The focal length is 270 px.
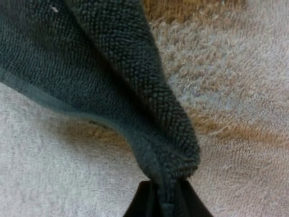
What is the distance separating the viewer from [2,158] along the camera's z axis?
17.9 cm

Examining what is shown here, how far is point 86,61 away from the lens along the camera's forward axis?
0.172 meters

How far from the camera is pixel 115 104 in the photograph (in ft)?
0.562

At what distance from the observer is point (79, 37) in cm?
16.8

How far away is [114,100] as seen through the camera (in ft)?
0.561

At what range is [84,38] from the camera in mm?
168

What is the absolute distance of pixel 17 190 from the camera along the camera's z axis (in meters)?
0.186
